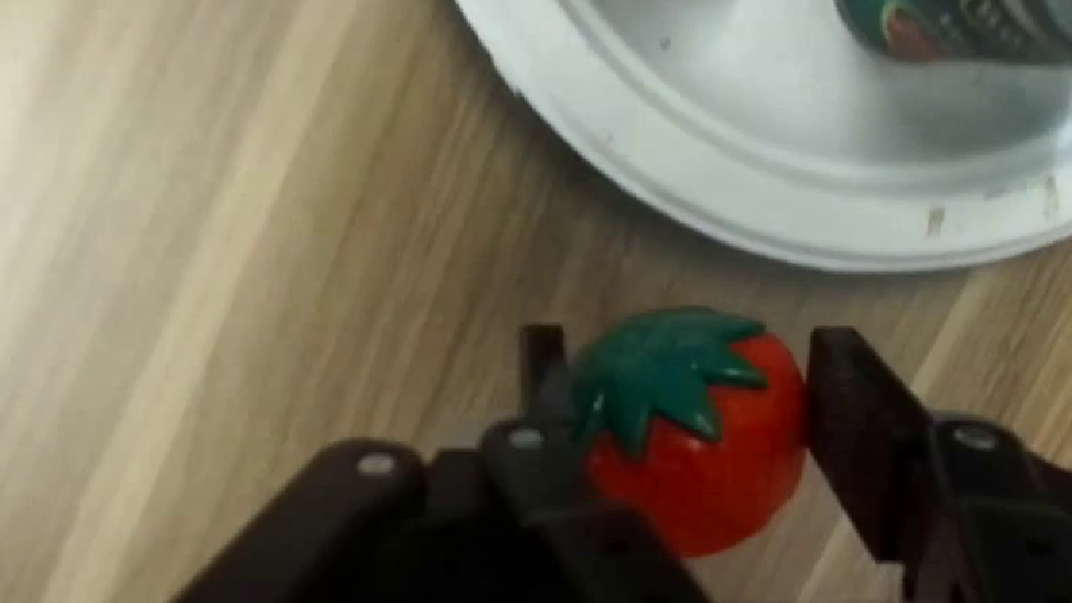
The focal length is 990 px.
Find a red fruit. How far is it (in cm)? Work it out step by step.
Position in the image: (743, 470)
Edges: (647, 312), (745, 540)
Size in pixels = √((745 - 647)² + (540 - 312)²) = 248 px
True size ≈ 4.3 cm
Depth = focal length × true size / size in pixels = 990 × 4.3 / 248 = 17.2 cm
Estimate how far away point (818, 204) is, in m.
0.20
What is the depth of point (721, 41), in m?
0.21
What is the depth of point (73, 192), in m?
0.20
